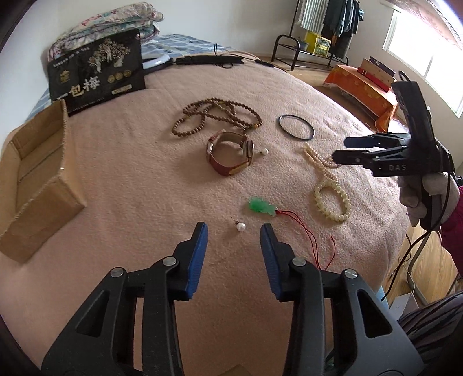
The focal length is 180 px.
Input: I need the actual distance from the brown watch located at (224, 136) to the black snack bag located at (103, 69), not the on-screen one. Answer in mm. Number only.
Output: 321
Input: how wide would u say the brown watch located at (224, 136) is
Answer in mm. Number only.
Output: 56
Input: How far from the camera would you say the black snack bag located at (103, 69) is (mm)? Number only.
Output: 249
